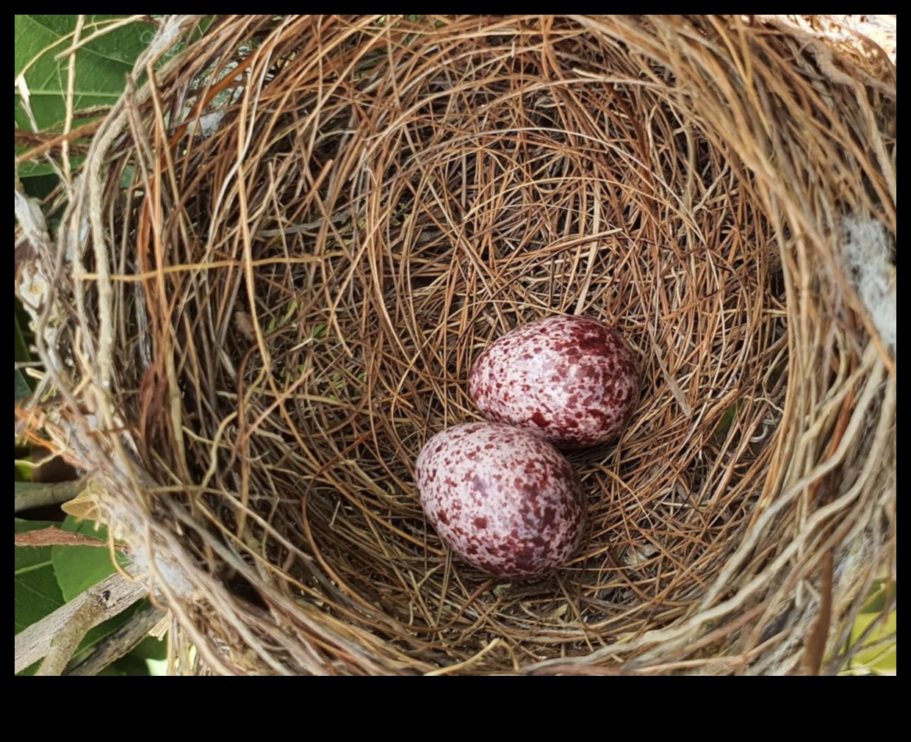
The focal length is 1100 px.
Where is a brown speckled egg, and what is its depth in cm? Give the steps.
Pixel: (559, 380)
Opposite edges: (472, 375), (638, 386)
Span in pixels = sqrt((638 - 472)^2 + (386 - 375)^2) = 166 px
Physical span: about 2.1 cm
Distance = focal length * physical span / span in pixels = 1100 * 2.1 / 166 = 13.9 cm
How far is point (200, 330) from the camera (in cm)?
13.1
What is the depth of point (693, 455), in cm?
13.7
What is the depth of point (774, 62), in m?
0.118
